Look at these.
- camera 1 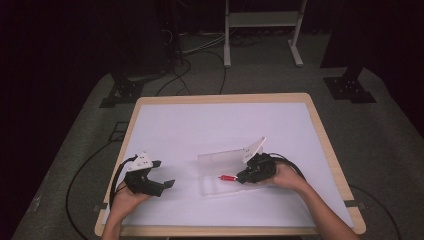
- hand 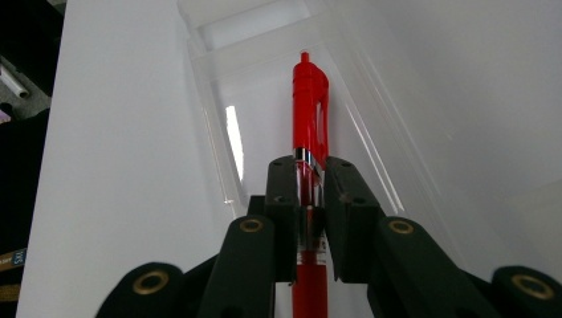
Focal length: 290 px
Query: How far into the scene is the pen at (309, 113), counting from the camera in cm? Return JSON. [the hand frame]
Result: {"answer_cm": 10.1}
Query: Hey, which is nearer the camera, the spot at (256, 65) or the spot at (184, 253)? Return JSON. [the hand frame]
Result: {"answer": "spot at (184, 253)"}
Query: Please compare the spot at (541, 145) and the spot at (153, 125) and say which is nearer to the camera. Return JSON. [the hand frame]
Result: {"answer": "spot at (541, 145)"}
